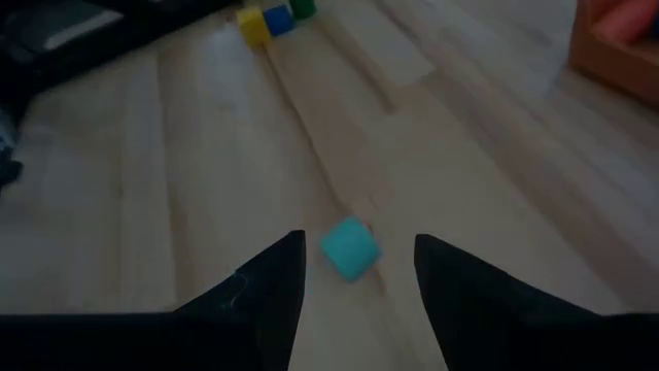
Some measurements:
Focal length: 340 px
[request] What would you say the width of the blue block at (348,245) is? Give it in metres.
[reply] 0.031 m
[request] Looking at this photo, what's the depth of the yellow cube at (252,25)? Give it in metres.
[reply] 0.394 m
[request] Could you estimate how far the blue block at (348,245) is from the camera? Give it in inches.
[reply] 8.5 in
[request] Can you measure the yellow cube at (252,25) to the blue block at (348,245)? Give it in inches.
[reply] 12.2 in
